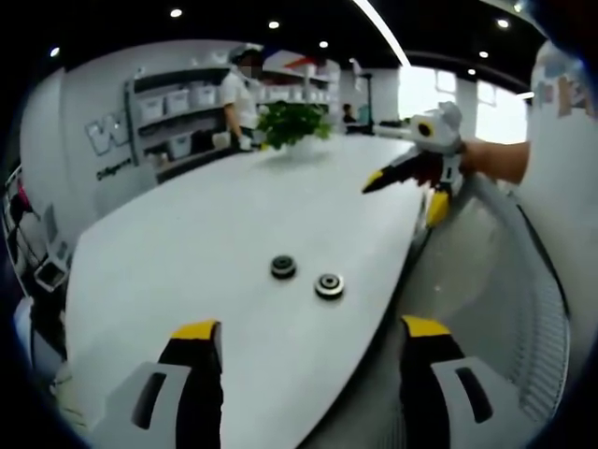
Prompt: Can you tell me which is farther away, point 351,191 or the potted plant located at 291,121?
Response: It's the potted plant located at 291,121.

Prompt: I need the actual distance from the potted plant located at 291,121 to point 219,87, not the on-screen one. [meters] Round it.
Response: They're about 1.75 m apart.

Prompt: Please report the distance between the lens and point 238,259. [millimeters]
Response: Its depth is about 355 mm.

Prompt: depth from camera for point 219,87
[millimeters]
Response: 1701 mm or so.

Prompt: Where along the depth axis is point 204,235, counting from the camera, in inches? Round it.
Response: Looks like 17 in.

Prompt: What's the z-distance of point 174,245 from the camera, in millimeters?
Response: 401 mm, roughly.

